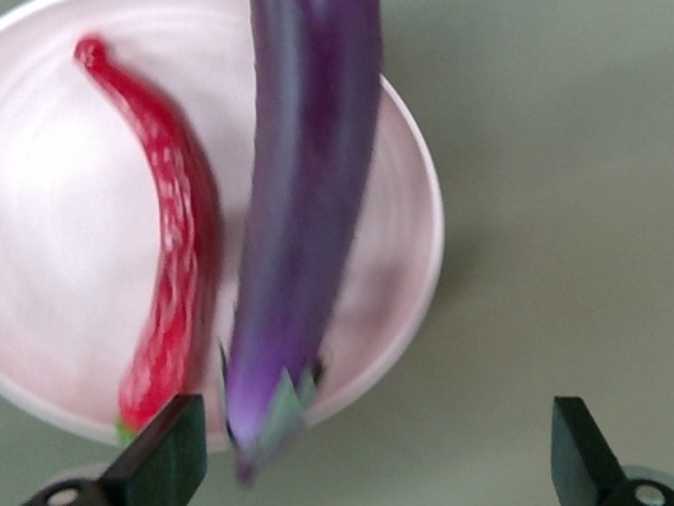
How much should the end effector move right or left, up or down, and forward or back to get to the eggplant? Answer in a sentence.
My fingers reach the eggplant once I move 2.5 centimetres left, 7.2 centimetres up and 2.8 centimetres forward.
Under 40 centimetres from my fingertips to the pink plate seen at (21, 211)?
yes
If we only count the gripper's forward direction, how far is the chili from the fingertips? Answer in a sentence.
Moving straight along its axis, the tool tip reaches the level of the chili after 7.2 centimetres.
Could you work out how far sideways the hand needs to shift to line up with the chili? Answer in a sentence.
For the fingers to line up with the chili, the hand should shift 8.8 centimetres left.
